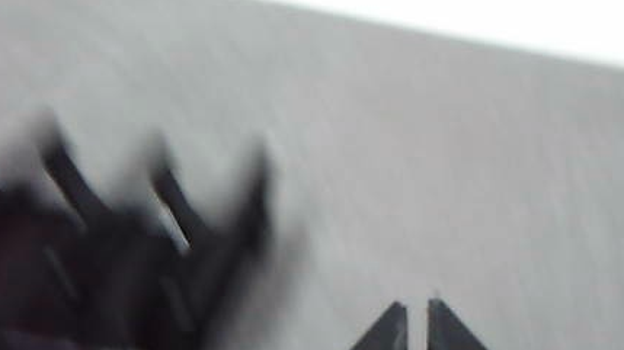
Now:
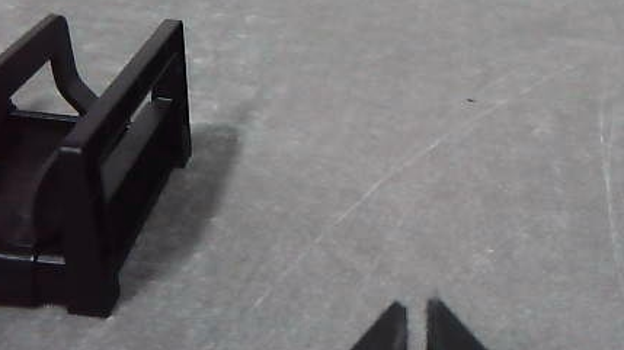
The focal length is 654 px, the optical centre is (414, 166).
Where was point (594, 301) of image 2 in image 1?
out of view
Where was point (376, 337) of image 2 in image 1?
on the gripper
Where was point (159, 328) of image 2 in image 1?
out of view
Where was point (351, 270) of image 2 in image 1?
out of view
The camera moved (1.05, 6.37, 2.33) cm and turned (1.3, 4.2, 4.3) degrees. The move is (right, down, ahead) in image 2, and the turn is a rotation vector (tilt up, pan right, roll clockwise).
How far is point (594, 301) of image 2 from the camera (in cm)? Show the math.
Same point in image 1: out of view, so can't triangulate
Estimated depth ≈ 30.8 cm
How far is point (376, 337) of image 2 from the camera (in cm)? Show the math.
Same point in image 1: it moves with the camera, so can't triangulate
Estimated depth ≈ 10.4 cm
